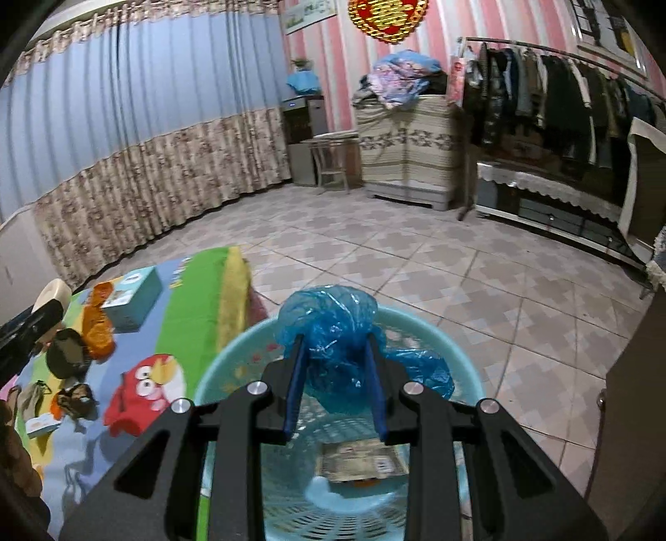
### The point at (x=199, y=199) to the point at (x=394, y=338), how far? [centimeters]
Roughly 260.6cm

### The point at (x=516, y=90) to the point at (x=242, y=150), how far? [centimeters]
Roughly 254.5cm

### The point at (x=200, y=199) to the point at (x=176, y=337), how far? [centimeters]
Roughly 246.8cm

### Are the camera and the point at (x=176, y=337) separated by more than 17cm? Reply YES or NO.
YES

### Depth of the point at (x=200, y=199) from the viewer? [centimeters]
Roughly 229.3cm

